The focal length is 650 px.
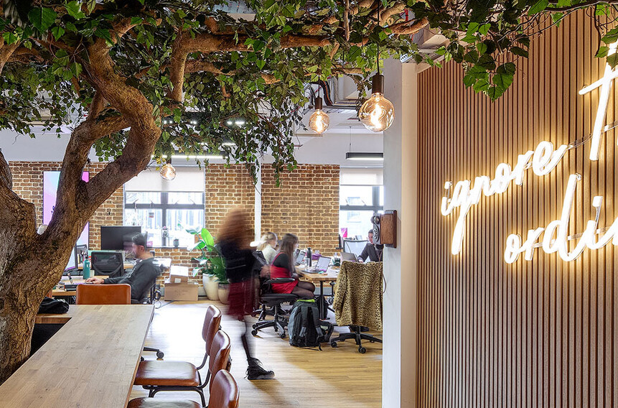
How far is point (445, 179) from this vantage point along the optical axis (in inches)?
175

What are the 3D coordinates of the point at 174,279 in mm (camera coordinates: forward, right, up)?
(11765, -2517, -1379)

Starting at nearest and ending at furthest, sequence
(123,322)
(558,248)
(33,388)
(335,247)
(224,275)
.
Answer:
(33,388) < (558,248) < (123,322) < (224,275) < (335,247)

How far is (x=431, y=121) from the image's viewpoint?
4.67 meters

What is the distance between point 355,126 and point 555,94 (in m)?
8.70

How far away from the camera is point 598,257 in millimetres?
2964

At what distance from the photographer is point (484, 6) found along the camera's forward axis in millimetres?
1819

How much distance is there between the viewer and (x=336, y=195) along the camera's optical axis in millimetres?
12958

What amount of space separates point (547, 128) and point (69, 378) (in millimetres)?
2507

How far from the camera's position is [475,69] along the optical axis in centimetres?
226

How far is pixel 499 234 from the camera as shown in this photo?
3.81m

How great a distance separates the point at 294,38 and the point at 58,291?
4808mm

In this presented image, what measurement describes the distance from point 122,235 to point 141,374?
6875mm

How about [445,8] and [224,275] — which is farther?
[224,275]

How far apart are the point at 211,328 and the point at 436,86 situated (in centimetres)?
220

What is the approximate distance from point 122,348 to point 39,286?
590 mm

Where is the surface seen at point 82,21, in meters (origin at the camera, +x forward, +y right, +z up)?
(2.50, -0.91, 0.73)

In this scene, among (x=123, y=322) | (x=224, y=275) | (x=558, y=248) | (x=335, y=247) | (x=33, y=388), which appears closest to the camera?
(x=33, y=388)

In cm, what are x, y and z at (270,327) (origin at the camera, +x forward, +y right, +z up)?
(963, -62, -182)

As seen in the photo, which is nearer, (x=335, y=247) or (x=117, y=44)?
(x=117, y=44)

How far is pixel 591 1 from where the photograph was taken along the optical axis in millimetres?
1851

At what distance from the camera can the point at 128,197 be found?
40.9 ft

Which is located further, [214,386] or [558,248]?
[558,248]
